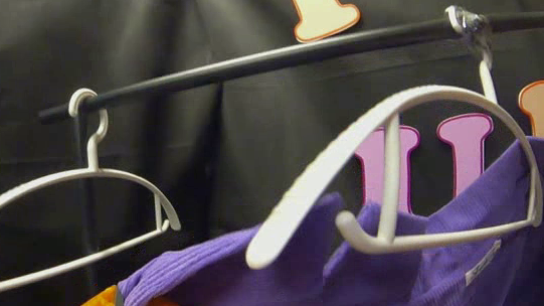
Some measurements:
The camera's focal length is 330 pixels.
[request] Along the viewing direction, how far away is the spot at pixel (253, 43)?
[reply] Roughly 31.3 inches from the viewpoint.
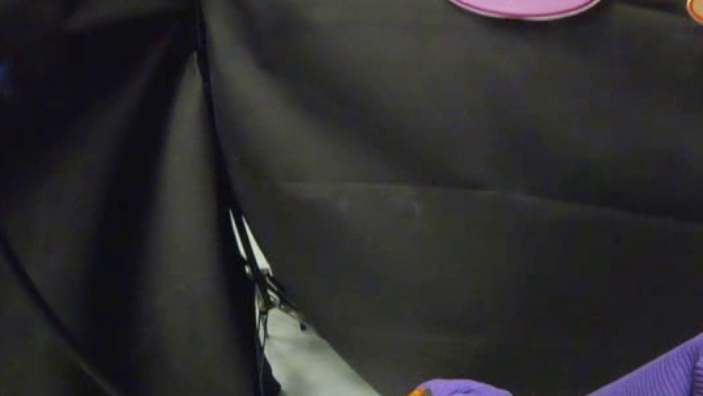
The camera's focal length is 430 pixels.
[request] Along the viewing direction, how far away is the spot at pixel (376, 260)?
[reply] Roughly 20.7 inches from the viewpoint.
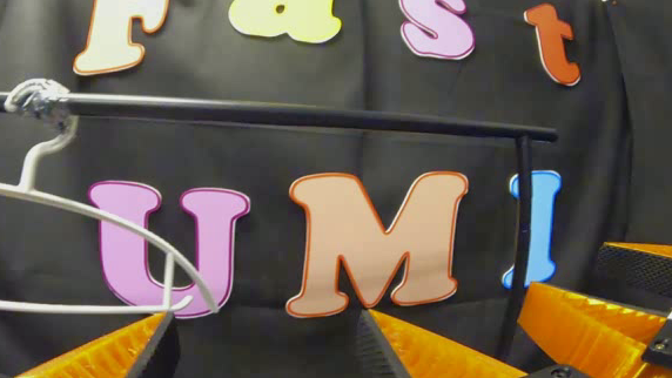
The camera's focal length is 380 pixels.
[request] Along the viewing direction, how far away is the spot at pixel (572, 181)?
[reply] Roughly 27.7 inches from the viewpoint.
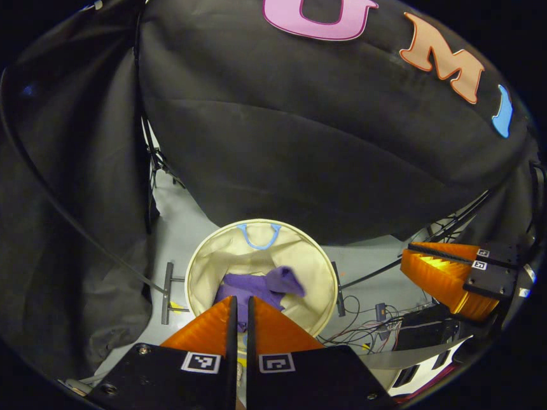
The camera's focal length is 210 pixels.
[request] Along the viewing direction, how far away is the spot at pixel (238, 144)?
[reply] Roughly 17.4 inches from the viewpoint.
